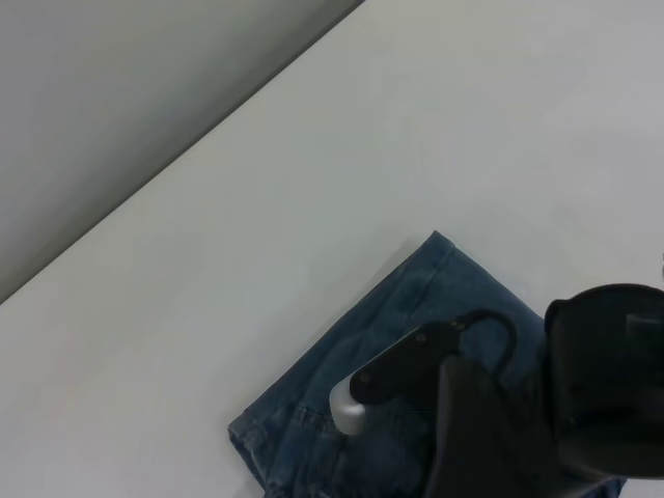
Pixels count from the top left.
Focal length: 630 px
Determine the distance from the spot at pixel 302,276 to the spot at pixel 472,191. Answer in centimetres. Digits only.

14.5

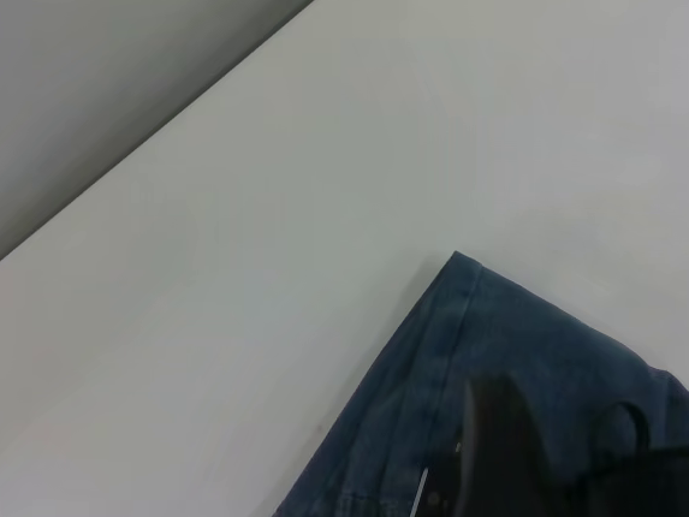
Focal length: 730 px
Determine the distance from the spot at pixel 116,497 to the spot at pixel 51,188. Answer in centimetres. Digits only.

24.3

